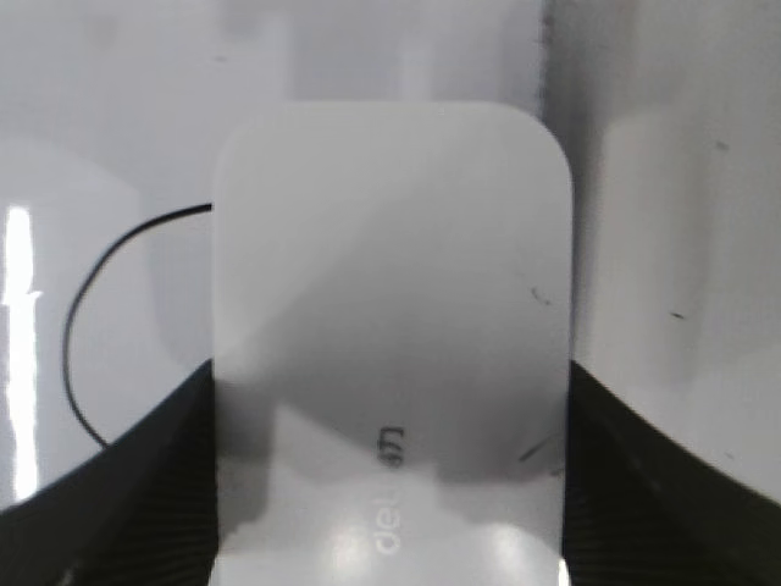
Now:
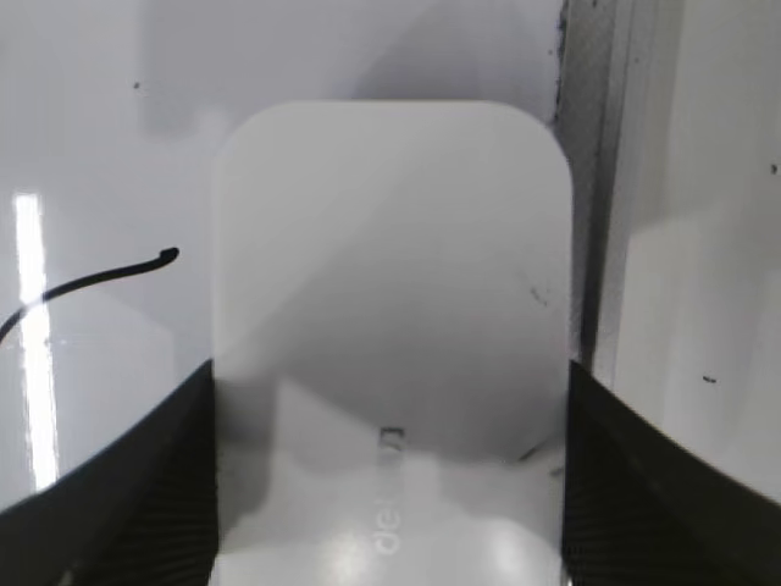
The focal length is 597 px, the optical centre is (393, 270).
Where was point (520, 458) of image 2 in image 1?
moved
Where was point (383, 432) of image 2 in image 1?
moved
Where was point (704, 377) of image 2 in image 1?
[672, 313]
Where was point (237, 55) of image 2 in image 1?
[310, 43]
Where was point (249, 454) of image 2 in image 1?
moved
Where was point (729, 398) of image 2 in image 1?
[692, 330]
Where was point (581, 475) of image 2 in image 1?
on the gripper
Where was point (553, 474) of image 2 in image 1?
moved
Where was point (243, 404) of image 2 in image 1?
moved
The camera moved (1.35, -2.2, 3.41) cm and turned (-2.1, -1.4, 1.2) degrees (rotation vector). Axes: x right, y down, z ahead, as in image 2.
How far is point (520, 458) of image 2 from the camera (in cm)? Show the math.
In image 1: it moved, so can't triangulate
Estimated depth ≈ 10.2 cm
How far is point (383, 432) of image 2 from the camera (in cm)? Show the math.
In image 1: it moved, so can't triangulate
Estimated depth ≈ 10.2 cm
